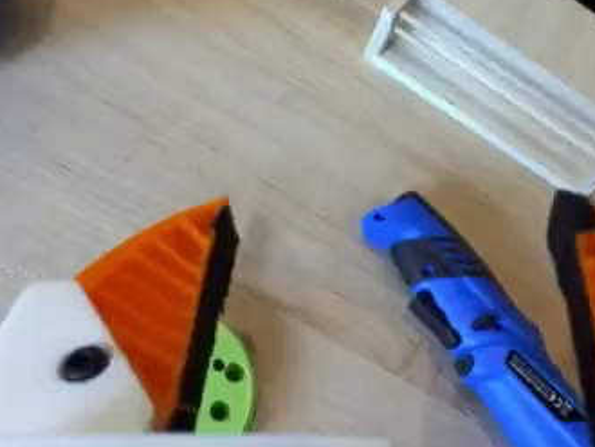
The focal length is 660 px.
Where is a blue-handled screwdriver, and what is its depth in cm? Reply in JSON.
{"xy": [491, 345], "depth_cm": 34.1}
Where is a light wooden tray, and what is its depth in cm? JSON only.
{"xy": [509, 63], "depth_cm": 44.5}
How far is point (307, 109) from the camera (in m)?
0.436
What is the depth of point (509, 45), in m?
0.440
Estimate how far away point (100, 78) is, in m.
0.403
